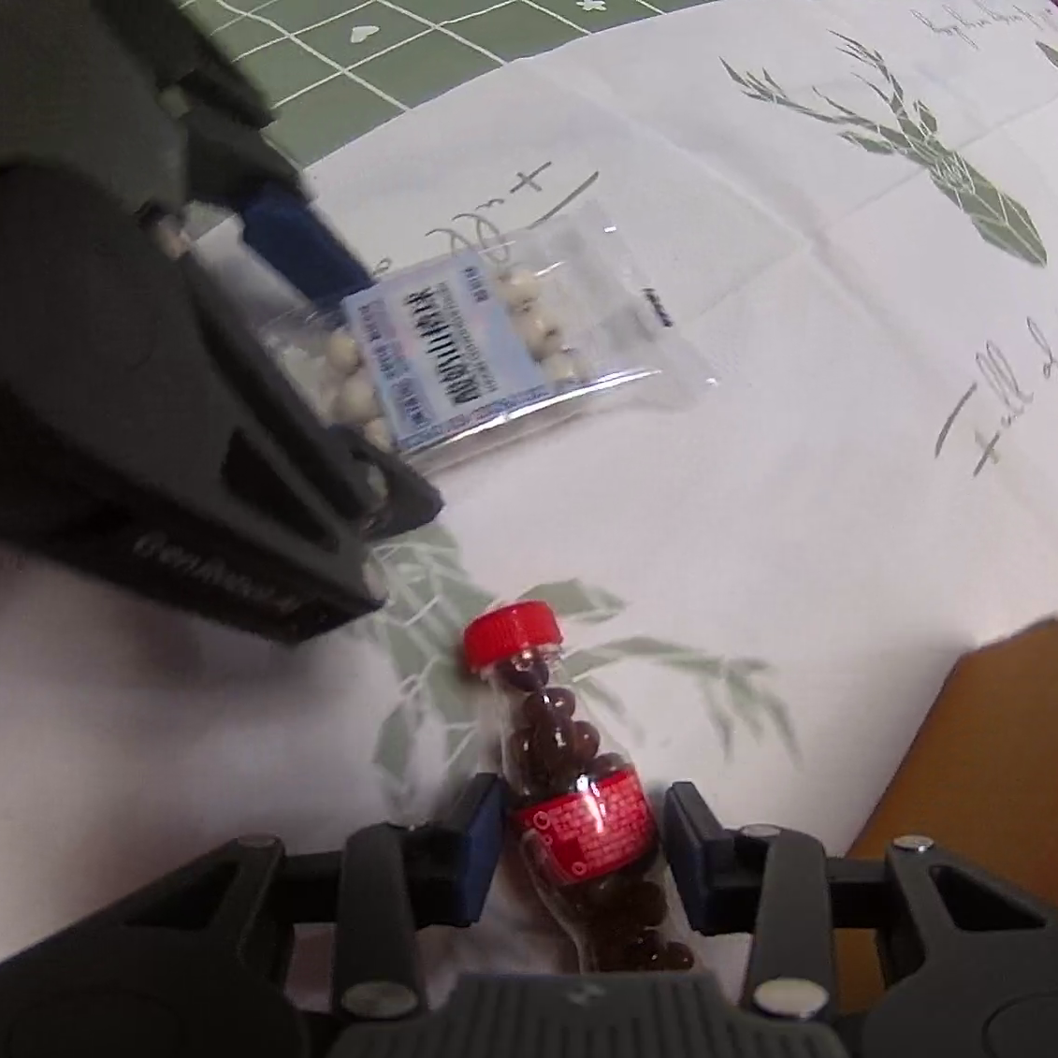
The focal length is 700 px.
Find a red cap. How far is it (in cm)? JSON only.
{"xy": [522, 627], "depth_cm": 14.3}
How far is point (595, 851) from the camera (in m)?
0.128
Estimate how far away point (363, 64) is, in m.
0.204
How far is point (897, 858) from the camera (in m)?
0.087
